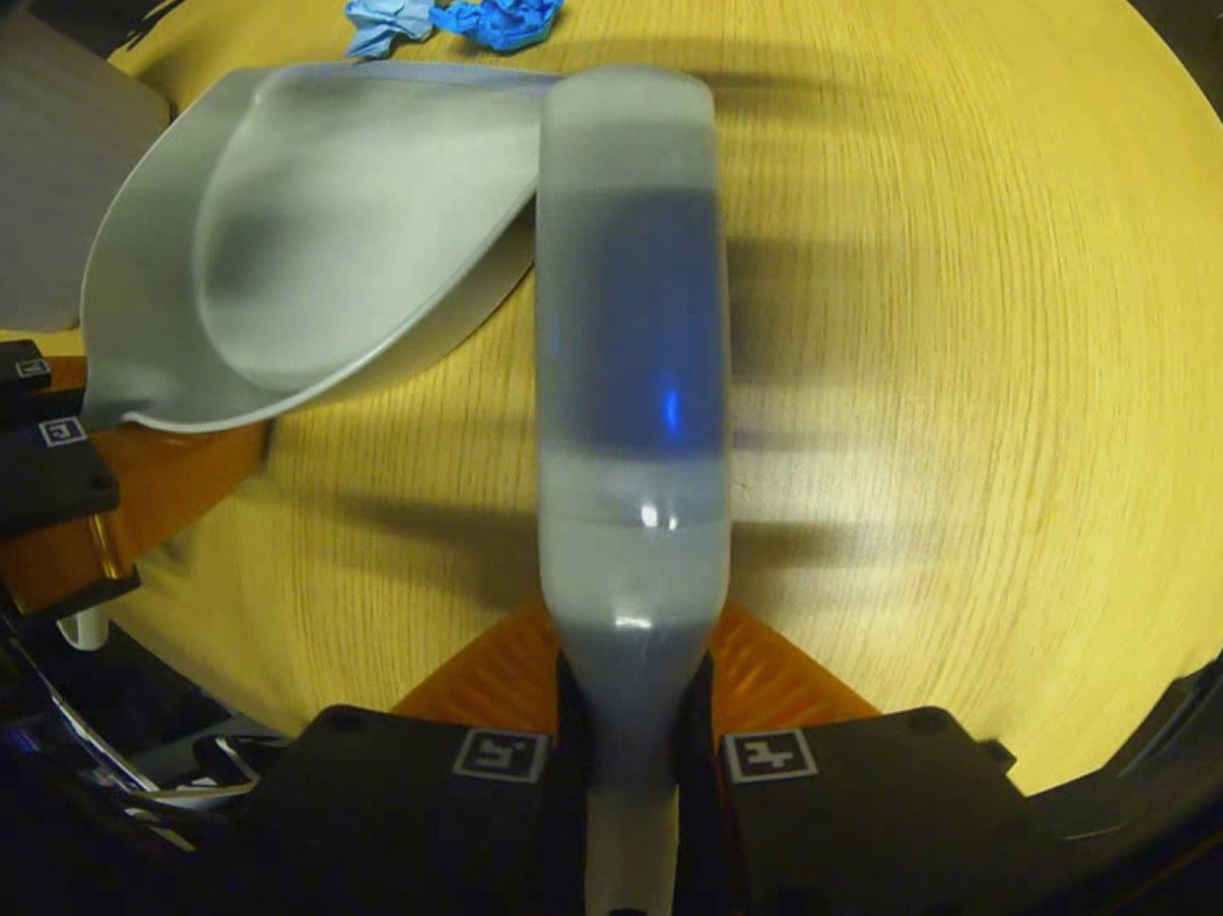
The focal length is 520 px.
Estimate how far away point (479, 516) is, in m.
0.15
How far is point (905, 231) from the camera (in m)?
0.14
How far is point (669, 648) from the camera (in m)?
0.08
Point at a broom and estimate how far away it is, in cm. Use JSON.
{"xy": [630, 348], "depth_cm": 8.1}
